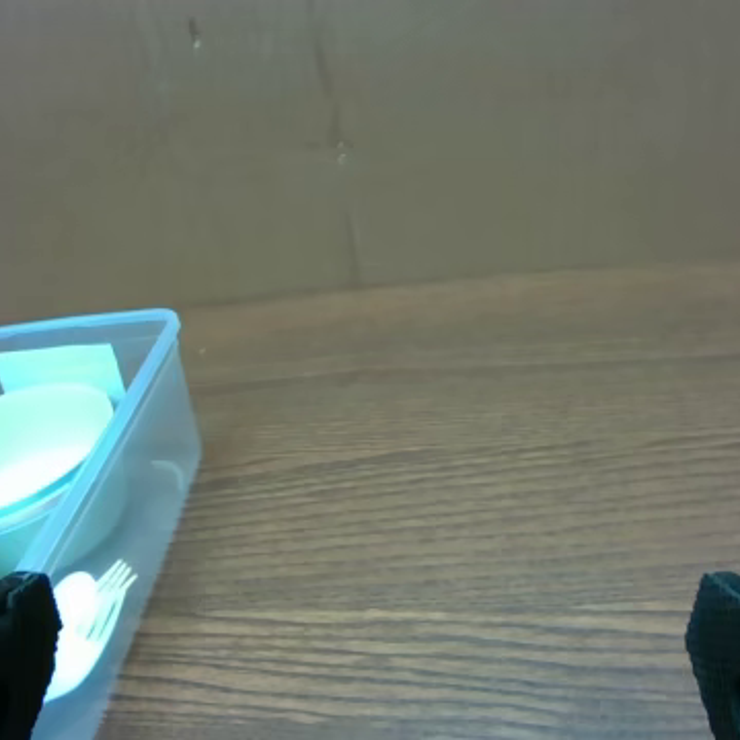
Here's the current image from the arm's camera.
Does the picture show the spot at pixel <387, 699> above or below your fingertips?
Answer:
below
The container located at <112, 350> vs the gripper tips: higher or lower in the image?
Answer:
higher
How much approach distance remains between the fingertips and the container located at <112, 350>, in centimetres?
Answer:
30.4 centimetres
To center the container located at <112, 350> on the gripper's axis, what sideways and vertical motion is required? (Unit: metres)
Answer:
left 0.157 metres, then down 0.090 metres
